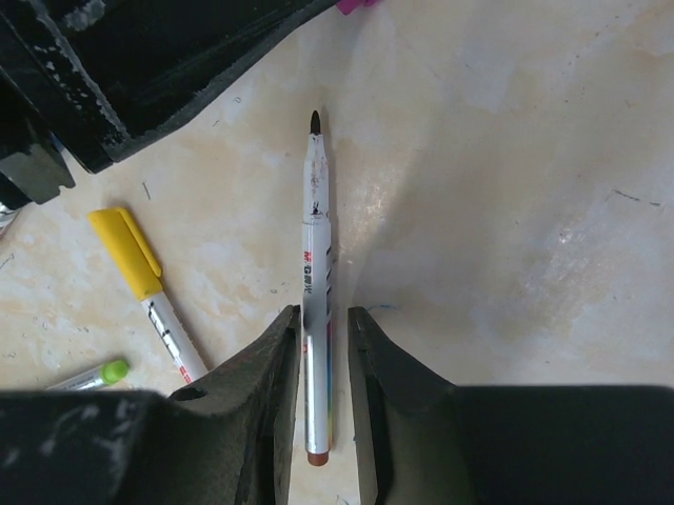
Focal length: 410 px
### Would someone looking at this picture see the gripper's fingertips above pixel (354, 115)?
No.

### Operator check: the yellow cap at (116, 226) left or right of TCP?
Confirmed: left.

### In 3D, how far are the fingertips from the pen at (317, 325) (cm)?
I estimate 0.6 cm.

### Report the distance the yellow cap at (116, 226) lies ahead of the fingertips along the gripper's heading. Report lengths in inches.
About 1.5 in.

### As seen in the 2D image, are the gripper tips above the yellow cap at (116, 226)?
No.

